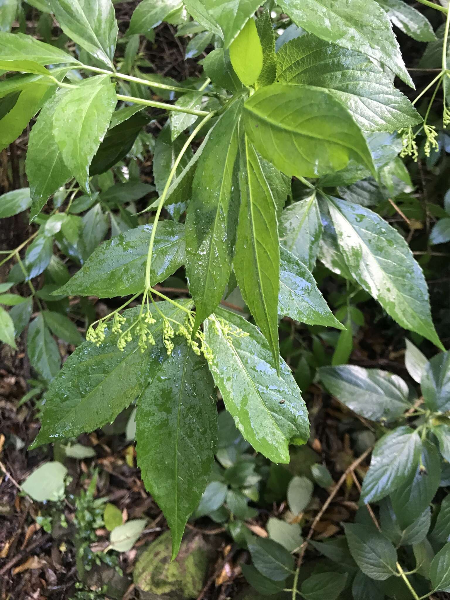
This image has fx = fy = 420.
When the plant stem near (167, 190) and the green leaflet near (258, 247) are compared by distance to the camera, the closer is the green leaflet.
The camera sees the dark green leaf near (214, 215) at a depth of 21.8 centimetres.
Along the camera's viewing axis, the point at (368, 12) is 22.6 centimetres out.
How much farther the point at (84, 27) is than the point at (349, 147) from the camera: 13.0 centimetres.
